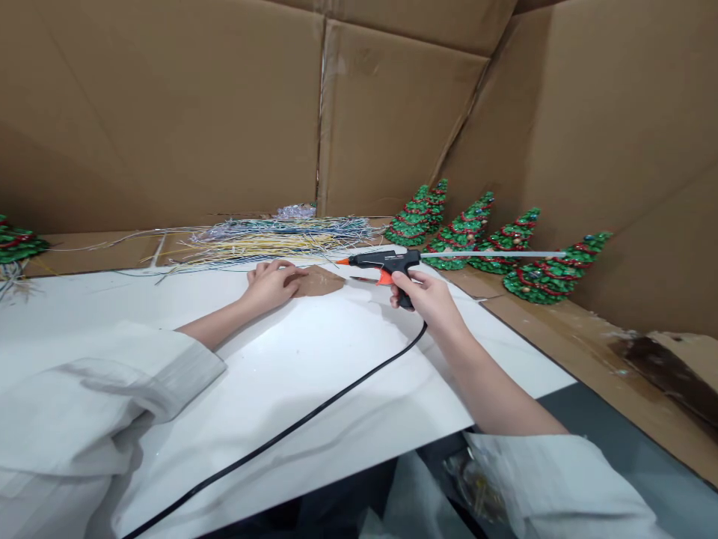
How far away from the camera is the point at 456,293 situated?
44.6 cm

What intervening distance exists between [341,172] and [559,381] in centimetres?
63.3

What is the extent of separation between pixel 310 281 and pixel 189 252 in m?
0.256

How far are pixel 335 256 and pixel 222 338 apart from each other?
0.949 ft

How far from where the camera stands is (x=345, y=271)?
45.4 centimetres

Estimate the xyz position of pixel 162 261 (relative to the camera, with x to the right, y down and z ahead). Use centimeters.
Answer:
(-35.9, -1.8, 40.1)

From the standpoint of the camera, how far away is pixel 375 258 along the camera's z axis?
1.096ft

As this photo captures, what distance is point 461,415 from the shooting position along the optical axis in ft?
0.856

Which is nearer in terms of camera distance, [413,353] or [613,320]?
[413,353]

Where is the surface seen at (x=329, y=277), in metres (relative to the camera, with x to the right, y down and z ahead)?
(-0.055, 0.020, 0.425)

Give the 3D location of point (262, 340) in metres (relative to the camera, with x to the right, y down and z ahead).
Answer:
(-0.128, 0.124, 0.300)

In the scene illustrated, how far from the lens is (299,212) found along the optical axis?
25.50 inches

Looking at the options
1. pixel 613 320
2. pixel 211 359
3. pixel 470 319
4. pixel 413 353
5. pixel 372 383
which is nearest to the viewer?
pixel 211 359

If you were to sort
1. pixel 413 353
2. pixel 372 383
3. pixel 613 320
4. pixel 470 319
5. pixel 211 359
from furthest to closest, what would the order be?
pixel 613 320
pixel 470 319
pixel 413 353
pixel 372 383
pixel 211 359

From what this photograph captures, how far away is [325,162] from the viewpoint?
52.6 cm

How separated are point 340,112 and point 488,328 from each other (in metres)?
0.591

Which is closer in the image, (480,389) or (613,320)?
(480,389)

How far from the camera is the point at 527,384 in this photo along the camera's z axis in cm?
30.5

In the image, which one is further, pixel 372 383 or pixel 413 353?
pixel 413 353

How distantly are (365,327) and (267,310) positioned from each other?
0.473 ft

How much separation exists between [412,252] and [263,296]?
222mm

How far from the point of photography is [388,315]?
14.74 inches

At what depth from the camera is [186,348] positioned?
22.7 cm
